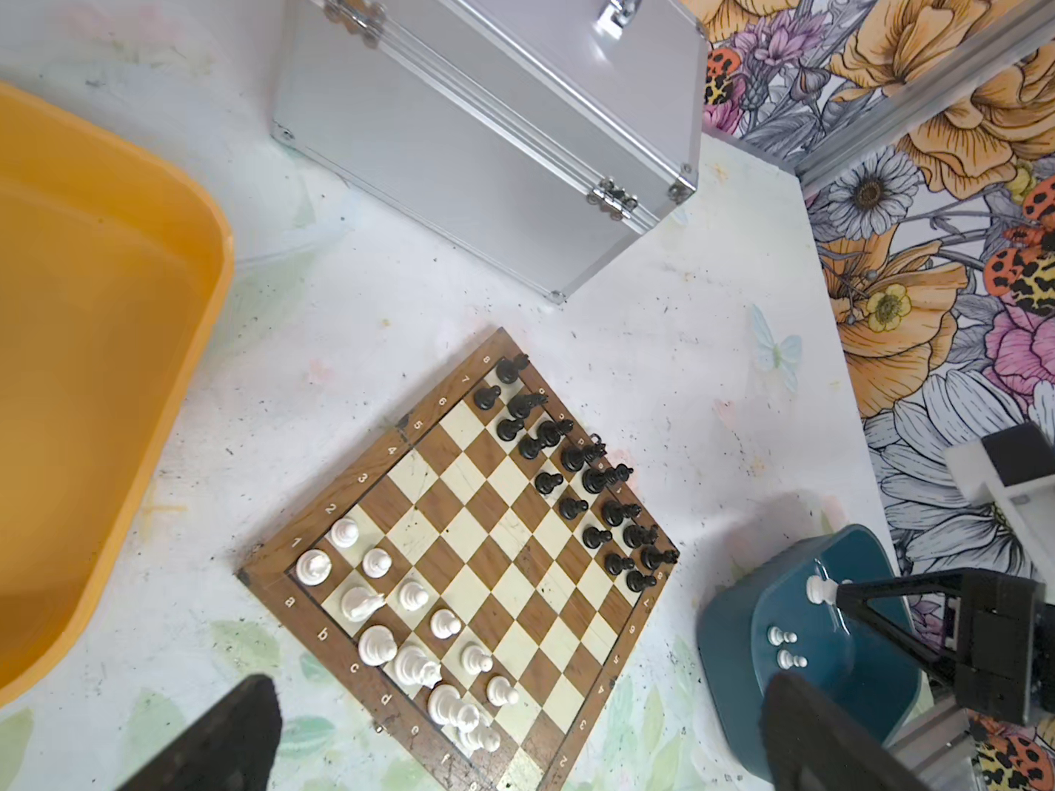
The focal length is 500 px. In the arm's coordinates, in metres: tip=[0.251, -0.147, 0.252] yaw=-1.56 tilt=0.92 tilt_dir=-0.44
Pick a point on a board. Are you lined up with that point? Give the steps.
Board: pixel (440, 496)
Going straight down, the gripper lands at: (320, 641)
Gap right in the picture ≈ 0.066 m
Gap up in the picture ≈ 0.081 m
Picture right, in the arm's axes = (cos(yaw), sin(yaw)) = (cos(-1.56), sin(-1.56)) = (0.011, -1.000)
Picture up, in the arm's axes = (-sin(yaw), cos(yaw)) = (1.000, 0.011)
Move = gap right * picture right + gap up * picture up = 0.066 * (0.011, -1.000) + 0.081 * (1.000, 0.011) = (0.082, -0.065) m
New position = tip + move = (0.251, -0.147) + (0.082, -0.065) = (0.333, -0.212) m
Distance to move = sqrt(0.082^2 + (-0.065)^2) = 0.105 m
Lined up (within 0.02 m)? 0.105 >= 0.02, so no
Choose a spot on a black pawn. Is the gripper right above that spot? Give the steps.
Black pawn: pixel (509, 367)
Going straight down, the gripper lands at: (320, 641)
Gap right in the picture ≈ 0.114 m
Gap up in the picture ≈ 0.176 m
Picture right, in the arm's axes = (cos(yaw), sin(yaw)) = (cos(-1.56), sin(-1.56)) = (0.011, -1.000)
Picture up, in the arm's axes = (-sin(yaw), cos(yaw)) = (1.000, 0.011)
Move = gap right * picture right + gap up * picture up = 0.114 * (0.011, -1.000) + 0.176 * (1.000, 0.011) = (0.177, -0.112) m
New position = tip + move = (0.251, -0.147) + (0.177, -0.112) = (0.428, -0.259) m
Distance to move = sqrt(0.177^2 + (-0.112)^2) = 0.209 m
Lined up (within 0.02 m)? 0.209 >= 0.02, so no
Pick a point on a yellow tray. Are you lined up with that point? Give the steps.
Yellow tray: pixel (31, 253)
Going straight down, the gripper lands at: (320, 641)
Gap right in the picture ≈ -0.165 m
Gap up in the picture ≈ 0.184 m
Picture right, in the arm's axes = (cos(yaw), sin(yaw)) = (cos(-1.56), sin(-1.56)) = (0.011, -1.000)
Picture up, in the arm's axes = (-sin(yaw), cos(yaw)) = (1.000, 0.011)
Move = gap right * picture right + gap up * picture up = -0.165 * (0.011, -1.000) + 0.184 * (1.000, 0.011) = (0.182, 0.167) m
New position = tip + move = (0.251, -0.147) + (0.182, 0.167) = (0.433, 0.020) m
Distance to move = sqrt(0.182^2 + 0.167^2) = 0.247 m
Lined up (within 0.02 m)? 0.247 >= 0.02, so no
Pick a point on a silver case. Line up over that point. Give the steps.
Silver case: pixel (520, 126)
Going straight down, the gripper lands at: (320, 641)
Gap right in the picture ≈ 0.066 m
Gap up in the picture ≈ 0.275 m
Picture right, in the arm's axes = (cos(yaw), sin(yaw)) = (cos(-1.56), sin(-1.56)) = (0.011, -1.000)
Picture up, in the arm's axes = (-sin(yaw), cos(yaw)) = (1.000, 0.011)
Move = gap right * picture right + gap up * picture up = 0.066 * (0.011, -1.000) + 0.275 * (1.000, 0.011) = (0.276, -0.063) m
New position = tip + move = (0.251, -0.147) + (0.276, -0.063) = (0.527, -0.210) m
Distance to move = sqrt(0.276^2 + (-0.063)^2) = 0.283 m
Lined up already (within 0.02 m)? 0.283 >= 0.02, so no
